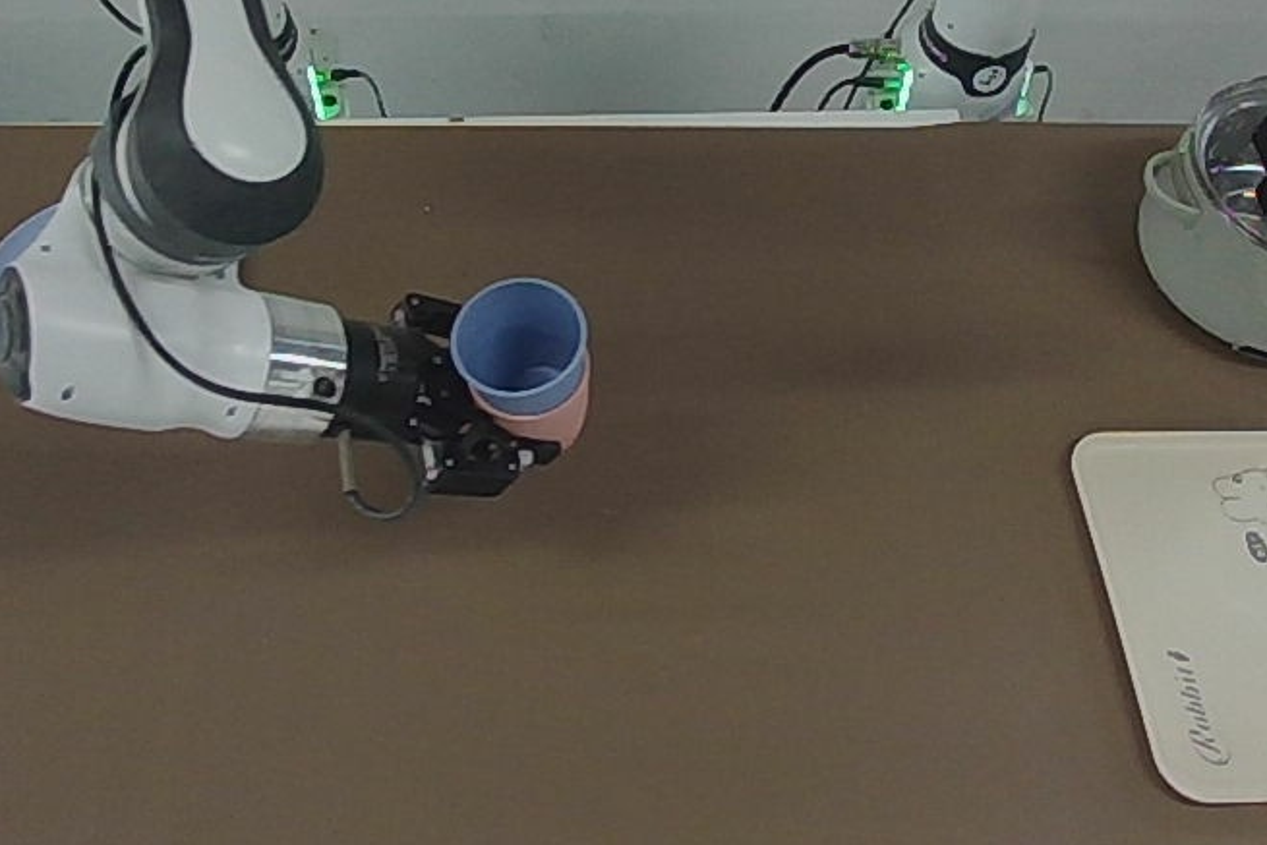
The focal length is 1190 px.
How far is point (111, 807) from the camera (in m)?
0.839
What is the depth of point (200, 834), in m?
0.829
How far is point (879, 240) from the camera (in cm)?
116.4
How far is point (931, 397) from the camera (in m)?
1.055
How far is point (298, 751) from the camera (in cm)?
86.5
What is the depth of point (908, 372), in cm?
107.2
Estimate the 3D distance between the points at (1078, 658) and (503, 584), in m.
0.449
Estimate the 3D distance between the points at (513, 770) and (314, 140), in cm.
48.5
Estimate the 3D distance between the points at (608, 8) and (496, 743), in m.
1.327
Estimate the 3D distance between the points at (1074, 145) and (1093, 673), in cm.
57.9
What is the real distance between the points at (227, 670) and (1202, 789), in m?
0.721
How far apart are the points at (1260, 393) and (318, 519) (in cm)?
83.2
